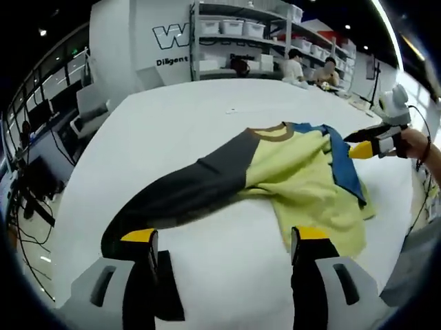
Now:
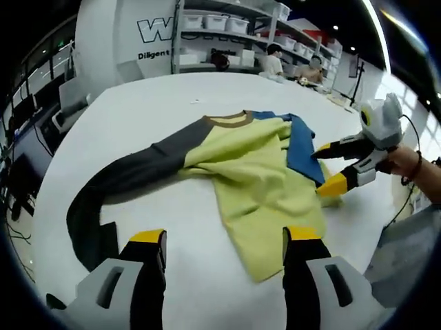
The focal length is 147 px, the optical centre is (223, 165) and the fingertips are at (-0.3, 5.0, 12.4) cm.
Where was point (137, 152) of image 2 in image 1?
[182, 169]
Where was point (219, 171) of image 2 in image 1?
[279, 192]
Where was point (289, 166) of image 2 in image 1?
[337, 182]
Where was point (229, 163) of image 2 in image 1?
[289, 184]
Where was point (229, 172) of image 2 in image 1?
[292, 193]
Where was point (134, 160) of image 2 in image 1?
[182, 179]
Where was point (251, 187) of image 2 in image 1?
[309, 207]
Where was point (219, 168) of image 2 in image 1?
[280, 189]
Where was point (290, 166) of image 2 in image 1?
[337, 183]
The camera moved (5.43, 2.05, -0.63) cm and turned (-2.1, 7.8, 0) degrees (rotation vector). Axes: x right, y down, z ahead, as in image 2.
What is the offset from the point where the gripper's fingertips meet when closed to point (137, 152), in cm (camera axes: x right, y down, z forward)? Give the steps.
Match in image 1: (182, 169)
Lens distortion: too large to triangulate
Depth by eye: about 22.7 cm
Right of the camera: about -15.3 cm
Down from the camera: about -2.3 cm
From the fingertips = (right, down, depth) - fingertips = (-15.3, -2.3, 22.7) - (-0.3, 5.0, 12.4) = (-15.0, -7.3, 10.3) cm
Between the fingers? no
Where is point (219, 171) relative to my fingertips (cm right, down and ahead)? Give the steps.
Match in image 1: (279, 192)
Lens distortion: too large to triangulate
Depth by eye: about 19.3 cm
Right of the camera = (x - centre x) * depth / focal length = (219 - 223) * 19.3 / 147 = -0.5 cm
Down from the camera = (y - centre y) * depth / focal length = (171 - 165) * 19.3 / 147 = 0.8 cm
From the fingertips = (right, down, depth) - fingertips = (-0.5, 0.8, 19.3) - (-0.3, 5.0, 12.4) = (-0.2, -4.2, 6.9) cm
Between the fingers? no
